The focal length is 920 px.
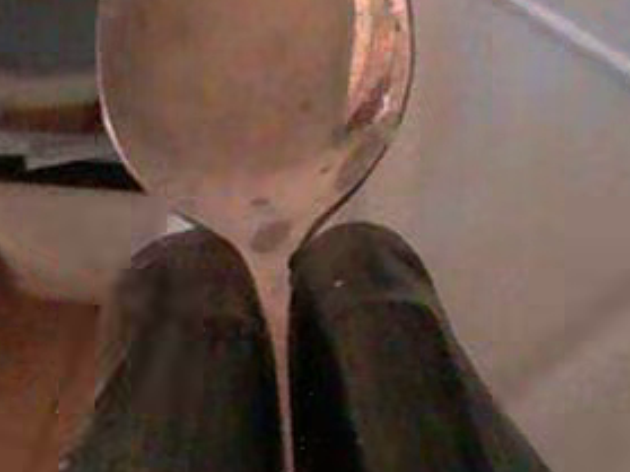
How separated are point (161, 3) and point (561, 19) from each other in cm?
11.4

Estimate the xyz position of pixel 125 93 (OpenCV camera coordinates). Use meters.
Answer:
(-0.025, -0.018, 0.116)

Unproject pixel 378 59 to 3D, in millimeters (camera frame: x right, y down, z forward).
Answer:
(8, -22, 115)

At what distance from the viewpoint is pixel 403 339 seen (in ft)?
0.239

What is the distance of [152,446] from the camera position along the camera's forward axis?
6.3 cm

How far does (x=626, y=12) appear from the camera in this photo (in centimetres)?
20.3

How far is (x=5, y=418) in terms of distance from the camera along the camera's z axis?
0.894 metres

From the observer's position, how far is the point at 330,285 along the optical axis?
0.269 ft

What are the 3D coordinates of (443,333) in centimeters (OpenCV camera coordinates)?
(1.0, 0.8, 7.7)

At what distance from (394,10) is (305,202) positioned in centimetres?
2.7

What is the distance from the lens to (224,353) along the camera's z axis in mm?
71

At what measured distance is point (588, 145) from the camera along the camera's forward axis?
0.170 meters

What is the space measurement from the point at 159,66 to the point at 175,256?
0.117 feet

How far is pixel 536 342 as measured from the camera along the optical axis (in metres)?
0.137

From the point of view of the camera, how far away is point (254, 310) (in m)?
0.080

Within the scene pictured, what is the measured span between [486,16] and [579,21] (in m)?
0.019
